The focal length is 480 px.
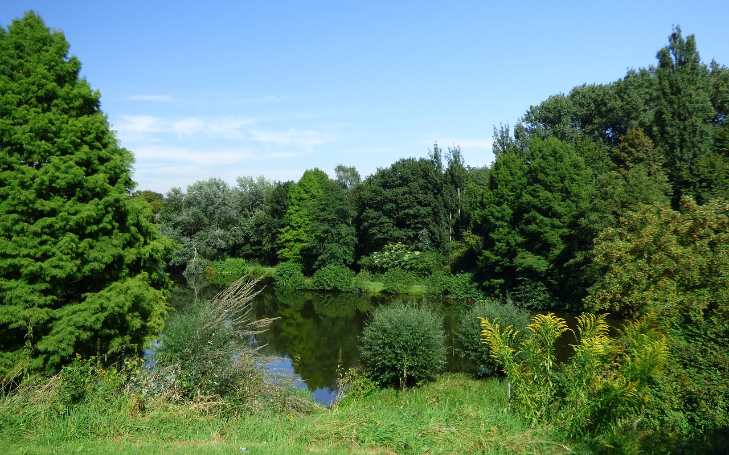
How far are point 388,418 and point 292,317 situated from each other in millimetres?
25350

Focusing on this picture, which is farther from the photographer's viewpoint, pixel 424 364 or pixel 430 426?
pixel 424 364

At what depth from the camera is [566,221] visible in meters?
29.0

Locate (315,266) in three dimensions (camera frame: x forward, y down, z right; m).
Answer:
(42.50, 3.41, -4.29)

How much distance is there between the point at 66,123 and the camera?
13164 mm

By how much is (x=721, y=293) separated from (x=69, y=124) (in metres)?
16.6

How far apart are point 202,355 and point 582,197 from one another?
87.2 ft

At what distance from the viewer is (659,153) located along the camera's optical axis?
28500mm

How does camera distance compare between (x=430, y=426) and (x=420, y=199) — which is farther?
(x=420, y=199)

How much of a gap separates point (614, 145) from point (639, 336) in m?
40.3

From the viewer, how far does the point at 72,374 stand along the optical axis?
663cm

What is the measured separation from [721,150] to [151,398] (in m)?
30.1

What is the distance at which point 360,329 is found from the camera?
1073 inches

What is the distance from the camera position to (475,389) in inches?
554

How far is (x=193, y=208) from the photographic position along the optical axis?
44.5 m

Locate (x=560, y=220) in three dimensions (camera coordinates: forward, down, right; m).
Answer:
(29.53, -0.45, 11.98)

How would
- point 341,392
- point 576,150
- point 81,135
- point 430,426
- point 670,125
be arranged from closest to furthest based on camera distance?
point 430,426, point 341,392, point 81,135, point 670,125, point 576,150

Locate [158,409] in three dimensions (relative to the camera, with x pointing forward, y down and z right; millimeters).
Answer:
(6570, 2475, -2805)

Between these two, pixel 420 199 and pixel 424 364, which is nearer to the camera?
pixel 424 364

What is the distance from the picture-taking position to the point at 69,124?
514 inches

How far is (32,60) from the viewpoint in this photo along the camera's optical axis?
13.0 m

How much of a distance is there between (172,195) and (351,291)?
72.8ft

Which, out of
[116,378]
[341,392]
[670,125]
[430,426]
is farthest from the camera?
[670,125]
